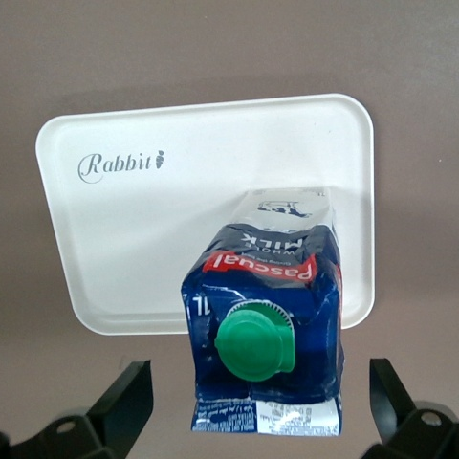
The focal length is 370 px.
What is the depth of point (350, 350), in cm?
38.4
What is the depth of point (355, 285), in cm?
35.7
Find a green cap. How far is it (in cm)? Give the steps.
Pixel: (254, 341)
Endpoints: (243, 303), (268, 378)
Span in pixels = √((268 − 243)² + (378 − 303)²) = 79 px
True span ≈ 3.2 cm
Distance from the camera = focal length × true span / span in pixels = 370 × 3.2 / 79 = 15.0 cm
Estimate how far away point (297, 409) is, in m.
0.159
